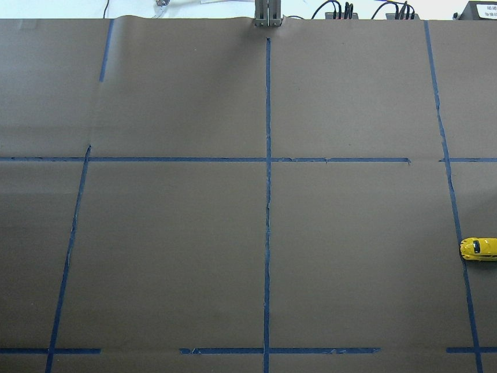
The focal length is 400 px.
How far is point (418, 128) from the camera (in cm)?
93.2
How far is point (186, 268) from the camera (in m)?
0.809
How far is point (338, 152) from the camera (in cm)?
90.3
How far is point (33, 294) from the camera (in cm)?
78.9
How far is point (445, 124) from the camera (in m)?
0.935
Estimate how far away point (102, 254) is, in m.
0.821
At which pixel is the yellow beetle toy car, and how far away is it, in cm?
(481, 249), 79.1 cm
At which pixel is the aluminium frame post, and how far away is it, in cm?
(268, 13), 99.0 cm
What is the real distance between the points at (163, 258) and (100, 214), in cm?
16.9
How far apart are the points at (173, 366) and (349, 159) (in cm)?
55.6
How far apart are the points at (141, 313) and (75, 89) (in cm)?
56.3
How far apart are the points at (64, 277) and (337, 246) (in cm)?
54.9
